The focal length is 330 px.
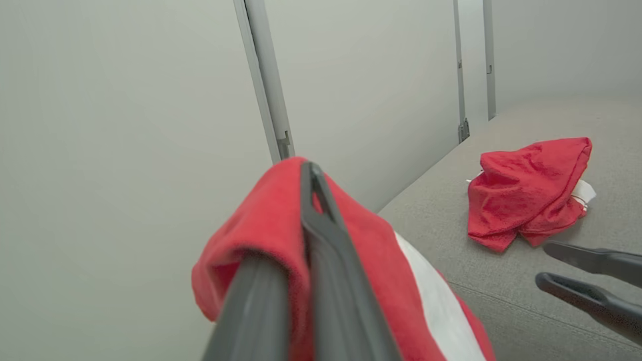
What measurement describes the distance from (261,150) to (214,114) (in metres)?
0.136

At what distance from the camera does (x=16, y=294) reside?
0.420 meters

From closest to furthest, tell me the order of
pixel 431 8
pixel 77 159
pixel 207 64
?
1. pixel 77 159
2. pixel 207 64
3. pixel 431 8

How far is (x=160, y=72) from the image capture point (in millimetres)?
522

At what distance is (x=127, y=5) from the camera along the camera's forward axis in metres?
0.468

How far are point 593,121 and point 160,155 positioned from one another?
974mm

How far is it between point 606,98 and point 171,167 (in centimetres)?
117.6

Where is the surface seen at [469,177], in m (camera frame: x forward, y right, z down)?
(0.666, 0.296, -0.007)

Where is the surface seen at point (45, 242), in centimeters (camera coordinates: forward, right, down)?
(43.7, -38.3, 8.7)

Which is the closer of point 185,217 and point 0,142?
point 0,142

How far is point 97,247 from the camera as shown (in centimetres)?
48.9

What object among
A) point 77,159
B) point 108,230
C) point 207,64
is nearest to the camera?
point 77,159

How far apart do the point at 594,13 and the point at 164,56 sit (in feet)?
4.309

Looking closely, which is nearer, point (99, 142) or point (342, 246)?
point (342, 246)

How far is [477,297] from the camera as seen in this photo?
0.441m

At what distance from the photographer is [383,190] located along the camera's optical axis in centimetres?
109.5

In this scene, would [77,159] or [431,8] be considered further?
[431,8]

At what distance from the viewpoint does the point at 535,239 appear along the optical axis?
17.63 inches

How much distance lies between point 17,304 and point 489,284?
628 mm

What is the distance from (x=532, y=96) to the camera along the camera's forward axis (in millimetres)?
1271

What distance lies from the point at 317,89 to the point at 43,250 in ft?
2.035

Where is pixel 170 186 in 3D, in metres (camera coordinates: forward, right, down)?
(0.562, -0.263, 0.011)

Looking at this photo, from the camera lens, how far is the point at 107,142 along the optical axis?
1.569 feet
